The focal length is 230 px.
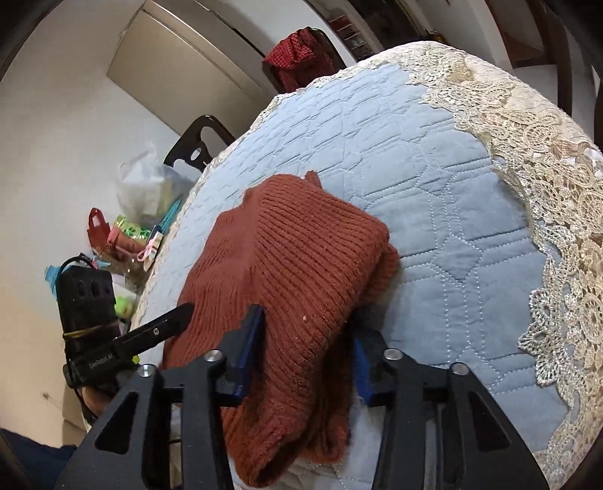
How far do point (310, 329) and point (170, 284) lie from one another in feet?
1.15

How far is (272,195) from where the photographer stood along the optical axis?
15.7 cm

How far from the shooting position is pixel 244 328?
97 mm

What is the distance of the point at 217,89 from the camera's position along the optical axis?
933mm

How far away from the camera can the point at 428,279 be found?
10.4 cm

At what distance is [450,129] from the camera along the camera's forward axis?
0.448 feet

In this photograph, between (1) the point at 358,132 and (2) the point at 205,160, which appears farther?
(2) the point at 205,160

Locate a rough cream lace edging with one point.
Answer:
(557, 211)

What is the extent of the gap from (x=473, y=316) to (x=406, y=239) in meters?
0.06

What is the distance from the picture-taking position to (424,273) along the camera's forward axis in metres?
0.11

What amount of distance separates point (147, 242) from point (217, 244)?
0.79 meters

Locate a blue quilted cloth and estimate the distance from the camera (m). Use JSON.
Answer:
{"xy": [452, 196], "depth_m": 0.116}

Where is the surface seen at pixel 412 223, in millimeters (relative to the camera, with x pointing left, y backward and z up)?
(-68, -127, 18)

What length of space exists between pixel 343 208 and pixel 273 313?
6.7 centimetres

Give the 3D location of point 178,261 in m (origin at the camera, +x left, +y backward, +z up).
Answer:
(0.219, -0.385, -0.012)

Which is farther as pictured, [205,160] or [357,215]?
[205,160]

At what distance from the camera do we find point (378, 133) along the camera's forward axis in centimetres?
19.5

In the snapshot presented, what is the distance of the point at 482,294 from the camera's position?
0.08 meters

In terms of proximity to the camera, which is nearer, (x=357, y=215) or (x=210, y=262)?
(x=357, y=215)
